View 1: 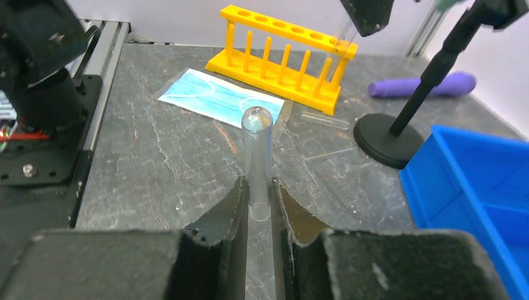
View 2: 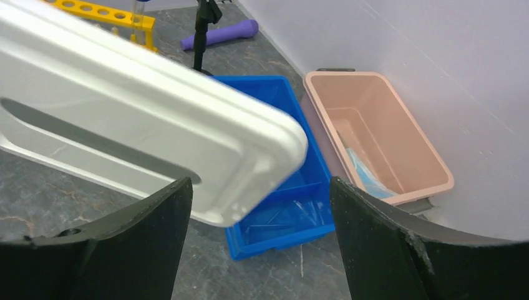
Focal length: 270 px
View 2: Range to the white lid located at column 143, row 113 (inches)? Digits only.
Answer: 7.0
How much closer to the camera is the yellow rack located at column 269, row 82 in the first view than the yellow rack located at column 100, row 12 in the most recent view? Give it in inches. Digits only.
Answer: 3.8
